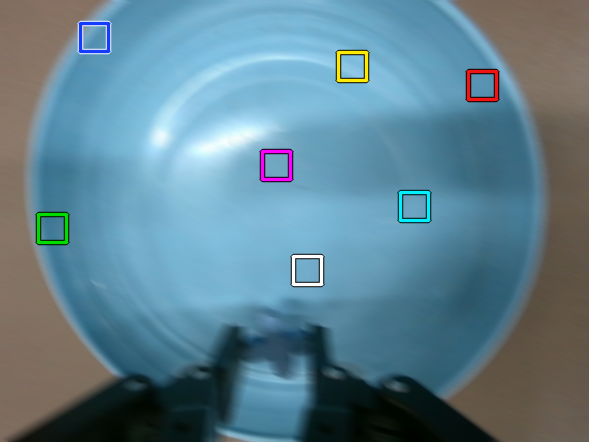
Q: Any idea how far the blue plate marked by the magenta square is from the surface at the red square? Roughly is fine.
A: Close to 8cm.
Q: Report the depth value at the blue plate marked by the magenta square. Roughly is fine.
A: Maybe 15cm.
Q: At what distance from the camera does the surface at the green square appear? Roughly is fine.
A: Its depth is about 15cm.
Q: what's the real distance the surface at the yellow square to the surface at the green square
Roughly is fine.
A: About 14cm, straight-line.
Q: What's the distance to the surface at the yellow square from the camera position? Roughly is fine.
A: 14cm or so.
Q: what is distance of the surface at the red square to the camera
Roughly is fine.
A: I'd say 12cm.
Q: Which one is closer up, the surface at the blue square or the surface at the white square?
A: The surface at the blue square, I think.
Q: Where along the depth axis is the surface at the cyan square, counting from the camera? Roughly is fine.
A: It's 15cm away.
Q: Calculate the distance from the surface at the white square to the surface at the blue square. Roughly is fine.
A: About 12cm, straight-line.
